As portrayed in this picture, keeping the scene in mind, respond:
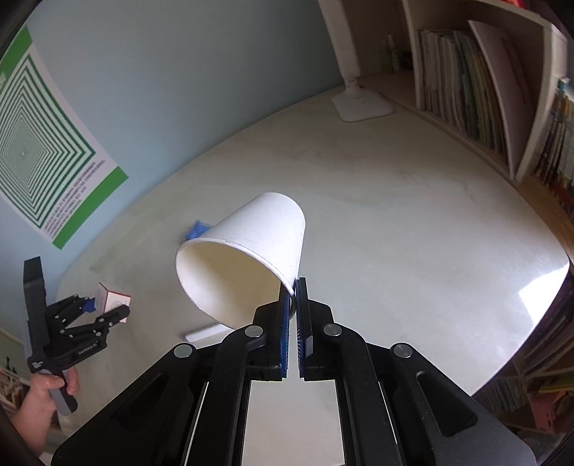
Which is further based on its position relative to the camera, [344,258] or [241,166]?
[241,166]

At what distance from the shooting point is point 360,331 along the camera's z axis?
21.5 centimetres

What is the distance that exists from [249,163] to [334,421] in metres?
0.456

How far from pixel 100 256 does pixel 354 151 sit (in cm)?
73.0

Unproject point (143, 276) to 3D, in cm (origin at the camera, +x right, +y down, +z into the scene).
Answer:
(-28.6, 8.6, 38.1)

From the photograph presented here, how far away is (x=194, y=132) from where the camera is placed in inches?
20.49

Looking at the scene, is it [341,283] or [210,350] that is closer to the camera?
[210,350]

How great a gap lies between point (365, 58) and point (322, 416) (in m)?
0.770

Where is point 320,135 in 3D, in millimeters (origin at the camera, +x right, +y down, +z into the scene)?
(66, -197, 423)

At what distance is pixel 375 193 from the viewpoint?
0.303 metres

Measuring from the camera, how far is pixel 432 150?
0.308m

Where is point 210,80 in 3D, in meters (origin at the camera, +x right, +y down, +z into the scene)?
(-0.190, -0.372, 0.441)

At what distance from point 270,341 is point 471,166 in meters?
0.385

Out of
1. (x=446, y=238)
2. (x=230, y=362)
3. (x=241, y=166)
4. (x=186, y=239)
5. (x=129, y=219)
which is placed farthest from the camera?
(x=129, y=219)

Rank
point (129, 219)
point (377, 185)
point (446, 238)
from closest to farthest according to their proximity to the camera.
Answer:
point (446, 238)
point (377, 185)
point (129, 219)

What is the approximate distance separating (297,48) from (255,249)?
0.590 meters

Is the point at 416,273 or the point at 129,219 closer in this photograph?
the point at 416,273

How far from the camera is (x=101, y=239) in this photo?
0.561 metres

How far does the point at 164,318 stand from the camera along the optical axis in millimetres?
308

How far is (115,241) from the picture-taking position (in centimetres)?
50.7

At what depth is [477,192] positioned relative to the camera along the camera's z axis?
0.784ft

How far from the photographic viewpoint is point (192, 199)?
0.452 metres

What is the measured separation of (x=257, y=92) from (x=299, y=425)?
0.663m
